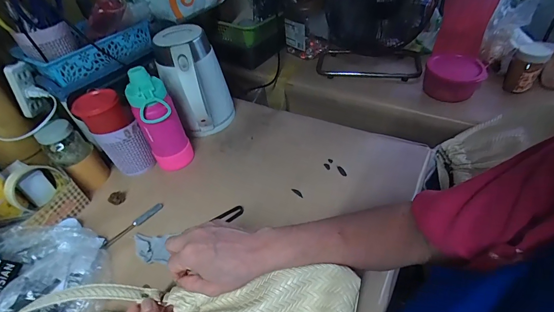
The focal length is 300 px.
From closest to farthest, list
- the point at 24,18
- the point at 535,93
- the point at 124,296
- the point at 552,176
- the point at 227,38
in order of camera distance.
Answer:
1. the point at 552,176
2. the point at 124,296
3. the point at 24,18
4. the point at 535,93
5. the point at 227,38

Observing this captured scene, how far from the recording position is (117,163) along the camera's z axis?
0.623 metres

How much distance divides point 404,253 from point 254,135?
415 mm

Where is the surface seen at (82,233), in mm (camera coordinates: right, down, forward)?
(-327, 130, 505)

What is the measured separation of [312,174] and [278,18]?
1.843 ft

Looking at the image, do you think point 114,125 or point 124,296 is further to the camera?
point 114,125

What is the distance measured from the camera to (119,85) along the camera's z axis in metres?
0.648

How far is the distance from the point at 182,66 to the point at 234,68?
1.552ft

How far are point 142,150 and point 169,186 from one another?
91 millimetres

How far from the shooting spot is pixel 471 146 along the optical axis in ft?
1.993

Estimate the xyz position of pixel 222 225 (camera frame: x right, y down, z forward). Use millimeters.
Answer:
(-66, 83, 363)

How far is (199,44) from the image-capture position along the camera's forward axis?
0.627 metres

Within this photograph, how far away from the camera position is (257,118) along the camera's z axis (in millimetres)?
723

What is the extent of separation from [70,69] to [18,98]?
105 mm

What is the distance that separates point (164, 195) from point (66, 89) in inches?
10.73

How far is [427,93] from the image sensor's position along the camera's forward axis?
2.496 ft

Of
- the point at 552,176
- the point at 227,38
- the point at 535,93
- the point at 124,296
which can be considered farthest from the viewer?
the point at 227,38

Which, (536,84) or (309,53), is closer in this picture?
(536,84)

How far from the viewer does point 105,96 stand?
554 mm

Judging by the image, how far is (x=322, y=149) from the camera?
0.621 metres

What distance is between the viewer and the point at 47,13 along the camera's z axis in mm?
539

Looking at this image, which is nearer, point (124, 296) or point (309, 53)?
point (124, 296)

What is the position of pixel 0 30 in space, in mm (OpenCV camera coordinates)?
(-495, -225, 539)
